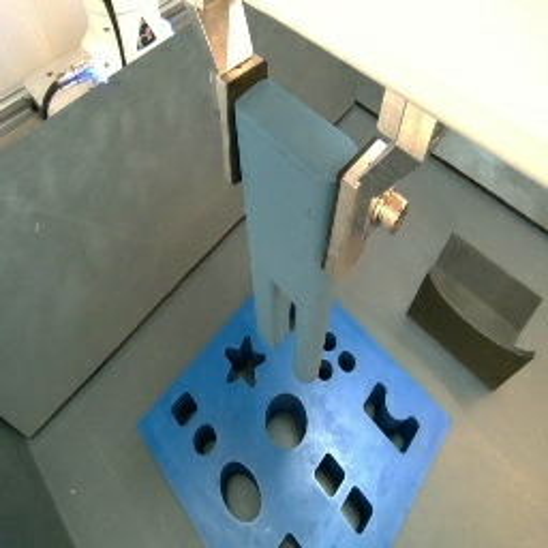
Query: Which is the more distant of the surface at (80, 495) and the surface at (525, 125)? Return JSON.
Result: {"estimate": "surface at (80, 495)"}
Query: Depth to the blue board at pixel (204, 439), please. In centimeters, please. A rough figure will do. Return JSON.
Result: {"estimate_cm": 36}
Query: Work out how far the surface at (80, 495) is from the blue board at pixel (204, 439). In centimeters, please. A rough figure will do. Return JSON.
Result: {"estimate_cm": 14}
